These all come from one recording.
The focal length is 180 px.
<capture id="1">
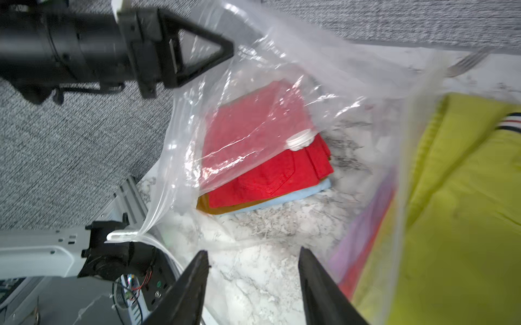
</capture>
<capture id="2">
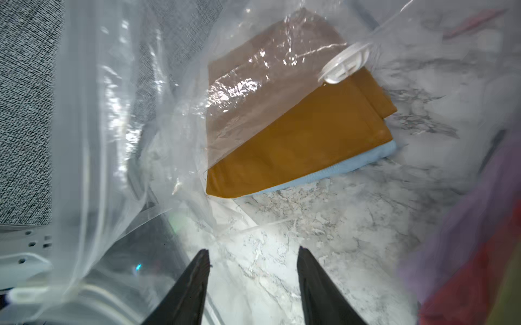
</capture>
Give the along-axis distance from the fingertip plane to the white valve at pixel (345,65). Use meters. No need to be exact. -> approximately 0.12 metres
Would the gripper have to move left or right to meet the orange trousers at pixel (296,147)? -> right
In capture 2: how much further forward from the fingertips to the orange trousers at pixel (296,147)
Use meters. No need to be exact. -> approximately 0.19 metres
